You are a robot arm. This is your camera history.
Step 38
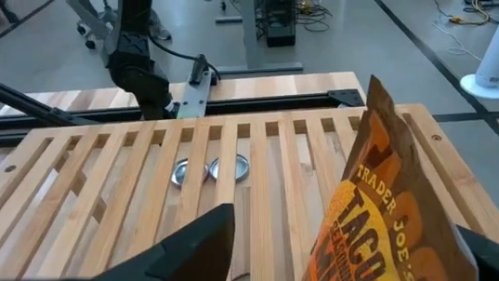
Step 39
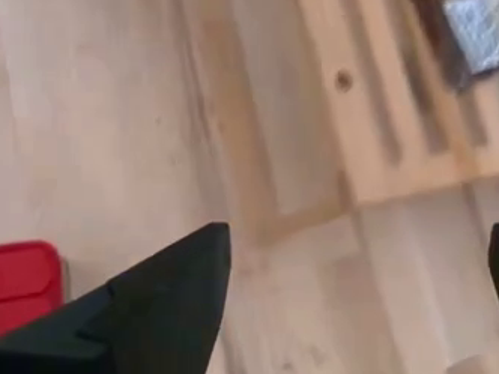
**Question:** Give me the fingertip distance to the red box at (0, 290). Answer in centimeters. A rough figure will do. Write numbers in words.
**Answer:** nineteen centimetres

